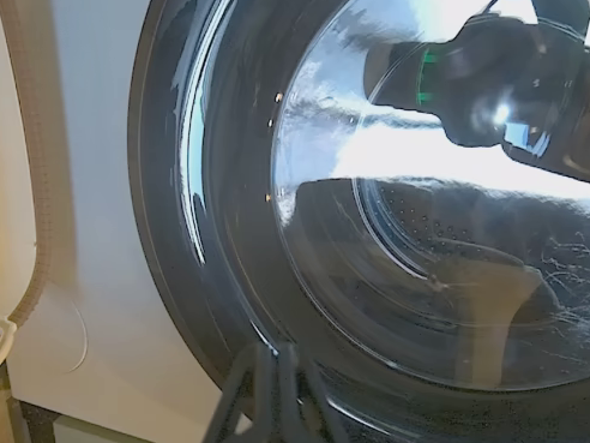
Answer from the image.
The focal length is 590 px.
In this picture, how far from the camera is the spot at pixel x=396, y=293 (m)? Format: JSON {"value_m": 0.443}
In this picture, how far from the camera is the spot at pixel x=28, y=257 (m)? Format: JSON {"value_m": 0.468}
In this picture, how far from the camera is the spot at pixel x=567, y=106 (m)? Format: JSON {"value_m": 0.386}
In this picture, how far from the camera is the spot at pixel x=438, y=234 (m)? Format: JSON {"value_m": 0.429}
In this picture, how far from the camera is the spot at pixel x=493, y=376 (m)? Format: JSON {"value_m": 0.421}
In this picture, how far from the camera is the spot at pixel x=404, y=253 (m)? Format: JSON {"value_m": 0.438}
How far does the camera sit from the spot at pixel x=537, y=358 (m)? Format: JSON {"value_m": 0.413}
